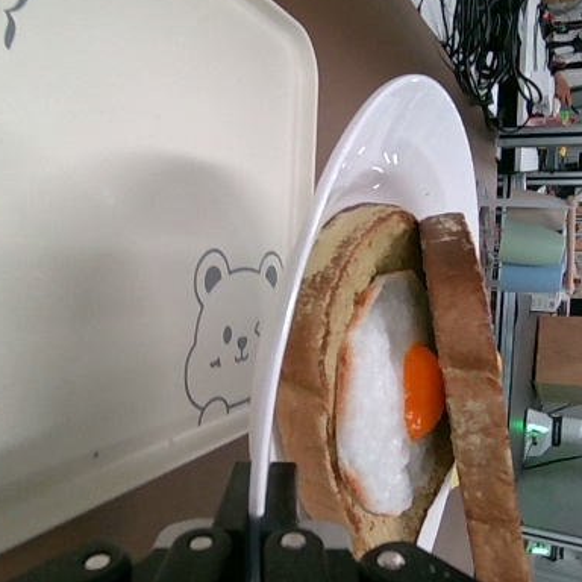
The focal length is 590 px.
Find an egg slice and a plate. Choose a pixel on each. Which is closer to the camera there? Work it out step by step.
Egg slice: at (390, 403), depth ≈ 19.8 cm
Plate: at (403, 155), depth ≈ 23.0 cm
Comparison: 19.8 < 23.0
Closer to the camera: egg slice
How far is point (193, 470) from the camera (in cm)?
33.1
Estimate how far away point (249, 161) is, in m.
0.36
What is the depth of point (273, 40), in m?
0.38
